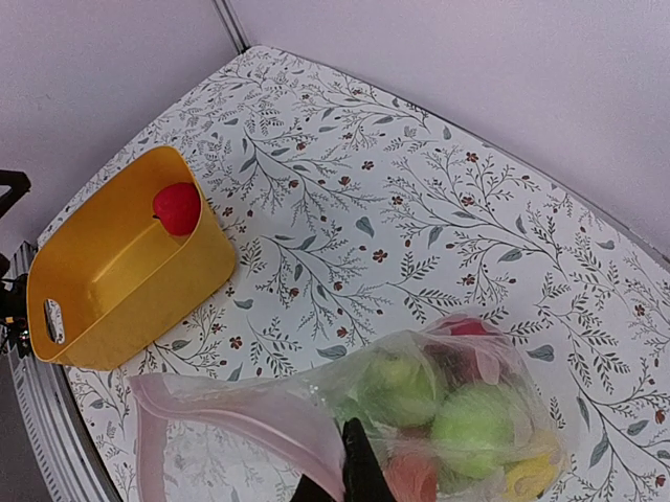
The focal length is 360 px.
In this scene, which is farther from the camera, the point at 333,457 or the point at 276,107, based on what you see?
the point at 276,107

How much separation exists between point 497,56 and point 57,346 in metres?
0.68

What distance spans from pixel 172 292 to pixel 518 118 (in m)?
0.48

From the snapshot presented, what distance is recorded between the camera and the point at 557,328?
0.33 meters

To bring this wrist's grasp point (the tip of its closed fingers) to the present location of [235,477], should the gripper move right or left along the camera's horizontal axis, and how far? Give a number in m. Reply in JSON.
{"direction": "left", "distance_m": 0.113}

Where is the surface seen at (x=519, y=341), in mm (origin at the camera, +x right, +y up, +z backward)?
(193, -98, -333)

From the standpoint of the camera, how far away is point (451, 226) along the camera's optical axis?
415 mm

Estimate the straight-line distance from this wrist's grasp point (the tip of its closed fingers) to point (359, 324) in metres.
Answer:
0.29

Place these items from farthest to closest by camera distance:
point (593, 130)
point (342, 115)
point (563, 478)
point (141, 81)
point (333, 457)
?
point (141, 81) → point (342, 115) → point (593, 130) → point (563, 478) → point (333, 457)

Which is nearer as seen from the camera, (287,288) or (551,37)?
(551,37)

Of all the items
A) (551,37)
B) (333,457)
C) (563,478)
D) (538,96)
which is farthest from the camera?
(538,96)

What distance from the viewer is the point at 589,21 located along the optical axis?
9.21 inches

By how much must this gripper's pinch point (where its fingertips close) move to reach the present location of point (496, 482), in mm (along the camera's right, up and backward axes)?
(129, -138, -133)

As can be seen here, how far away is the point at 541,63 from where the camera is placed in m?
0.32

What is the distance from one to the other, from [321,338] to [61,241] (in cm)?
41.9

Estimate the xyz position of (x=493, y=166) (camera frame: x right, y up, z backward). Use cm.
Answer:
(21.2, 11.0, -44.2)

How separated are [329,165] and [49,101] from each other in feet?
2.03

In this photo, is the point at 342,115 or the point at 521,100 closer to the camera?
the point at 521,100

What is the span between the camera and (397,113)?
52.7 cm

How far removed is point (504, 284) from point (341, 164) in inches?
10.80

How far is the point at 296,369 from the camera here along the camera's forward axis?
14.74 inches

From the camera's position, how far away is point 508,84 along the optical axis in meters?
0.38

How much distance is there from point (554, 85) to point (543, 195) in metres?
0.14

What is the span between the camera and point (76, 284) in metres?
0.47

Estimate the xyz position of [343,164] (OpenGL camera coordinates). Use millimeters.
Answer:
(11, 119, -498)

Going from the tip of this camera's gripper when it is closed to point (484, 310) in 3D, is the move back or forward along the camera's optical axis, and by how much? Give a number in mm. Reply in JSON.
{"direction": "forward", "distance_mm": 266}

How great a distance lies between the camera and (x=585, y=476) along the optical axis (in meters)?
0.25
